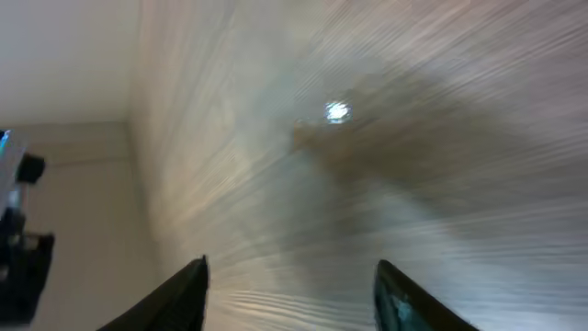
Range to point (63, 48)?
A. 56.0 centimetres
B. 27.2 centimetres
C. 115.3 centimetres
A. 56.0 centimetres
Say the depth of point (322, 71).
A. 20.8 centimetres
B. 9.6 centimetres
A. 20.8 centimetres
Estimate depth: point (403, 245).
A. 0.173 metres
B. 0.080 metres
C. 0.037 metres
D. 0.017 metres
A. 0.173 metres
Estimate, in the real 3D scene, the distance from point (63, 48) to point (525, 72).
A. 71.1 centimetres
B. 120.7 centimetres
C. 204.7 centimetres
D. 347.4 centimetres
A. 71.1 centimetres
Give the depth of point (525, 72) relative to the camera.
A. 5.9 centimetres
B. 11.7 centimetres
B. 11.7 centimetres
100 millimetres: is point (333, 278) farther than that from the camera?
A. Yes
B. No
A. Yes
